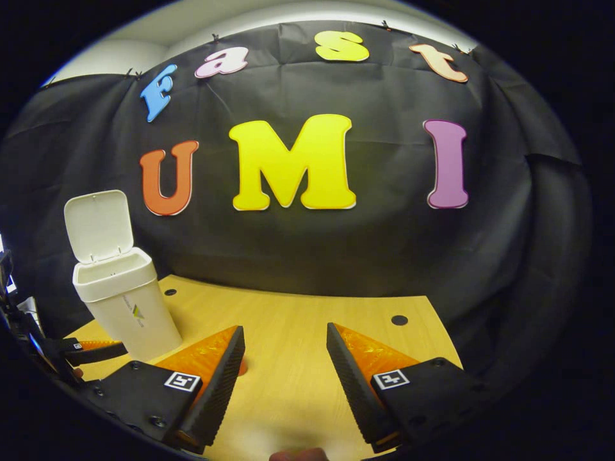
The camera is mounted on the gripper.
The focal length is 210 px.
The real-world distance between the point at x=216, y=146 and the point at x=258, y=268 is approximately 47.5 centimeters.
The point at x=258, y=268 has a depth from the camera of 65.5 centimeters.
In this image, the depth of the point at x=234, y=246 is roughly 63.1 centimeters.
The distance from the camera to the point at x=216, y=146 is 55.8 centimeters.
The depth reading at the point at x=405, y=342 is 42.2 centimeters.
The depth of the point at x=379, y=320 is 53.4 centimeters.
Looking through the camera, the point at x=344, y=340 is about 11.6 centimeters away.
